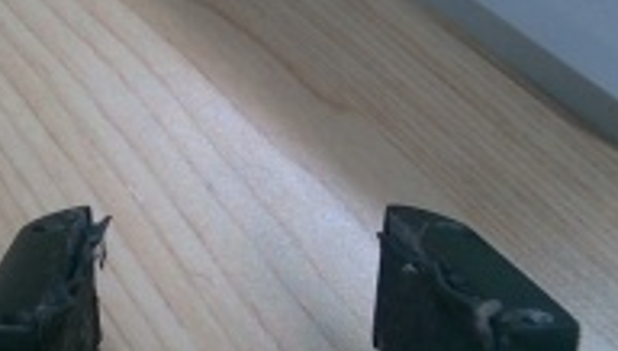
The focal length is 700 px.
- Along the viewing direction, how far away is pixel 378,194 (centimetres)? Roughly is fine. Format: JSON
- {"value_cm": 15}
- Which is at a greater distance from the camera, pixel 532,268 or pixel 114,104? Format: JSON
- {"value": "pixel 114,104"}
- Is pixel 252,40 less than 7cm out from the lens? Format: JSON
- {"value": false}
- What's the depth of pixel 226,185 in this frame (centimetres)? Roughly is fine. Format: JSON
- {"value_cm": 16}
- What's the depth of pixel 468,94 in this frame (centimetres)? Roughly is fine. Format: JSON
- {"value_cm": 16}
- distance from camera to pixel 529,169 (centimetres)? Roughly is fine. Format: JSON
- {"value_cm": 15}
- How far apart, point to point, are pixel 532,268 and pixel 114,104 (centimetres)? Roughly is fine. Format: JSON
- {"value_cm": 10}
